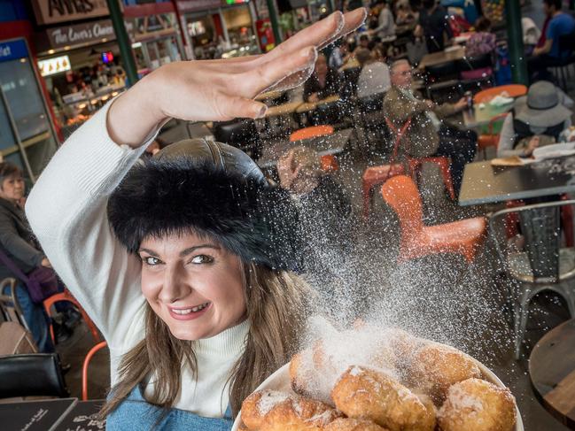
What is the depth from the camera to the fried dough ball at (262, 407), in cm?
96.2
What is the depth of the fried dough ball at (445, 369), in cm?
98.9
